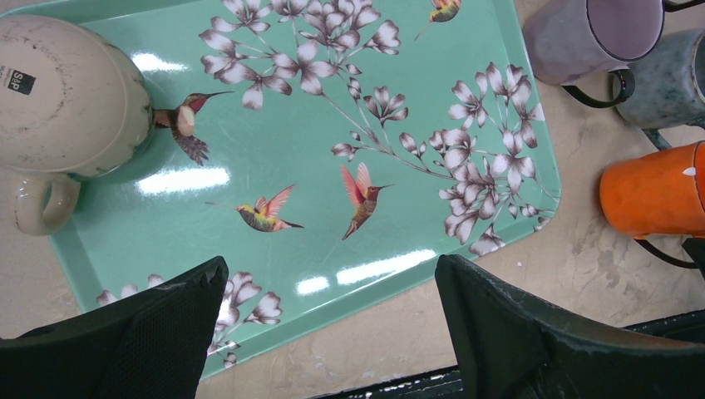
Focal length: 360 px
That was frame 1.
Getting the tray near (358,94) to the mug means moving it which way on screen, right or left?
left
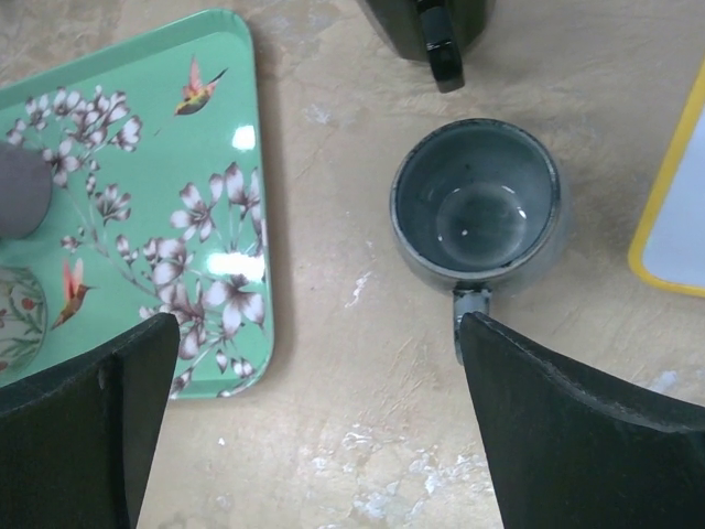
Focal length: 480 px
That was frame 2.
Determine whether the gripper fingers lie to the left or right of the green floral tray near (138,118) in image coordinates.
right
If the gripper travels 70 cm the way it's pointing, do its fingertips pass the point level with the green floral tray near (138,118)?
Yes.
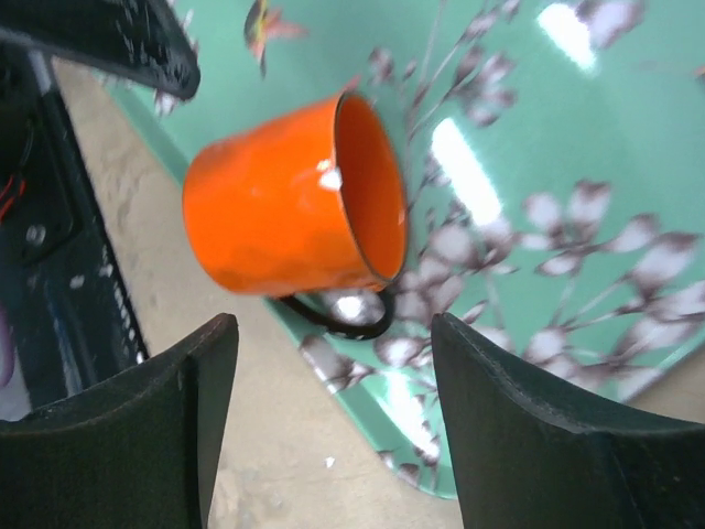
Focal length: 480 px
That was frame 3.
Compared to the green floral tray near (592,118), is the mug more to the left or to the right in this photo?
left
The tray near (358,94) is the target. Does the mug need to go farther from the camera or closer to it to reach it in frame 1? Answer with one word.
farther
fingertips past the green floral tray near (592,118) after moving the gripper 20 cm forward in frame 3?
Yes.
